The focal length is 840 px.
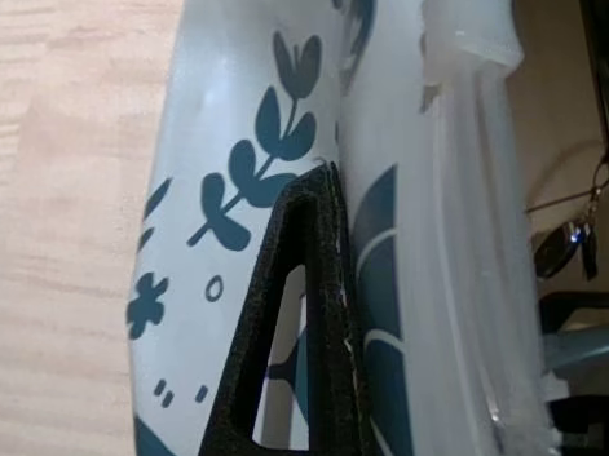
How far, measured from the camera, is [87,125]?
13.86 inches

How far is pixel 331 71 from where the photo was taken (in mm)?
127

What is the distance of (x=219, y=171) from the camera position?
0.16m

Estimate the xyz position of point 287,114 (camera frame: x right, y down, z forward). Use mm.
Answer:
(-3, -20, 146)

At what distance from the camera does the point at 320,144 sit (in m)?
0.13

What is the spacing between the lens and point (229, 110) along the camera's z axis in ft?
0.53

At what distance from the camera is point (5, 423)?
0.897 ft

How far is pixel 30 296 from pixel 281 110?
188 mm

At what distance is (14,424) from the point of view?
0.27 m

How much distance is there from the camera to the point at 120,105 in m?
0.36

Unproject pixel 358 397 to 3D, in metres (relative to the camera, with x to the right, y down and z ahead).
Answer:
(0.005, 0.017, 0.085)

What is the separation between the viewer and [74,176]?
0.34 m

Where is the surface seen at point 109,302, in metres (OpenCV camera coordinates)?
(-0.071, 0.027, 0.301)

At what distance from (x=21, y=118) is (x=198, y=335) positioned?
0.816ft
